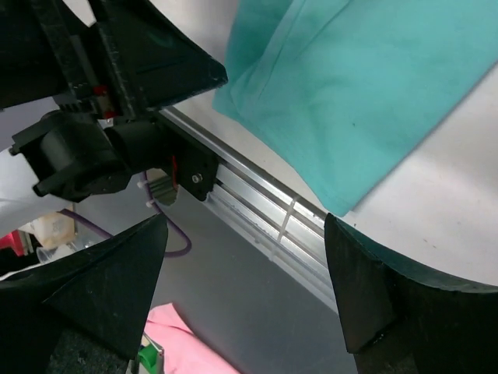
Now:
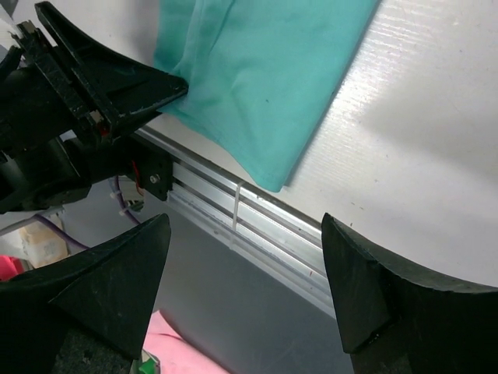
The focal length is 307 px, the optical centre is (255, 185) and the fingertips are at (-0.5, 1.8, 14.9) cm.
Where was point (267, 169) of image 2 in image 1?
[338, 193]
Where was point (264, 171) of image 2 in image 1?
[334, 195]
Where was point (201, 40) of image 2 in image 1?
[285, 48]
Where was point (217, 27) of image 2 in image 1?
[308, 38]
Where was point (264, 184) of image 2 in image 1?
[331, 207]
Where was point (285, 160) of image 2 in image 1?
[360, 186]
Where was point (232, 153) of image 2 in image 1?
[297, 170]
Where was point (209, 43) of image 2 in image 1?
[294, 52]
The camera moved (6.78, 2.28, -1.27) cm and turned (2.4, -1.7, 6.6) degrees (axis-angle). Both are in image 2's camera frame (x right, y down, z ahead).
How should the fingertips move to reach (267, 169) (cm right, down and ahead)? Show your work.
In image 1: (338, 193)
Lens distortion: small
Without the rotation = (338, 193) rotated by (-2.4, 1.7, -6.6) degrees = (349, 196)
Disparity in x = 349 - 267 = 82 px
Pixels from centre = 349 - 255 = 94 px
Depth = (focal length × move right - pixels from centre × move ahead) / disparity = (307 × 6.78 - 94 × (-1.27)) / 82 = (2081.46 - (-119.38)) / 82 = 2200.84 / 82 = 26.8 cm
Right of the camera = (x - centre x) × depth / focal length = (267 - 255) × 26.8 / 307 = 1.0 cm
Down from the camera = (y - centre y) × depth / focal length = (169 - 185) × 26.8 / 307 = -1.4 cm
Offset = (right, down, depth) - fingertips = (1.0, -1.4, 26.8) - (-0.5, 1.8, 14.9) = (1.5, -3.2, 11.9) cm
If I closed now, would that point be between the fingertips? no
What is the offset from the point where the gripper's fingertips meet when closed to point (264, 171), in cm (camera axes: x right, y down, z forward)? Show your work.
In image 1: (334, 195)
Lens distortion: small
Without the rotation = (334, 195) rotated by (-2.4, 1.7, -6.6) degrees = (345, 198)
Disparity in x = 345 - 264 = 81 px
Pixels from centre = 345 - 255 = 90 px
Depth = (focal length × move right - pixels from centre × move ahead) / disparity = (307 × 6.78 - 90 × (-1.27)) / 81 = (2081.46 - (-114.3)) / 81 = 2195.76 / 81 = 27.1 cm
Right of the camera = (x - centre x) × depth / focal length = (264 - 255) × 27.1 / 307 = 0.8 cm
Down from the camera = (y - centre y) × depth / focal length = (171 - 185) × 27.1 / 307 = -1.2 cm
Offset = (right, down, depth) - fingertips = (0.8, -1.2, 27.1) - (-0.5, 1.8, 14.9) = (1.3, -3.0, 12.2) cm
If I closed now, would that point be between the fingertips? no
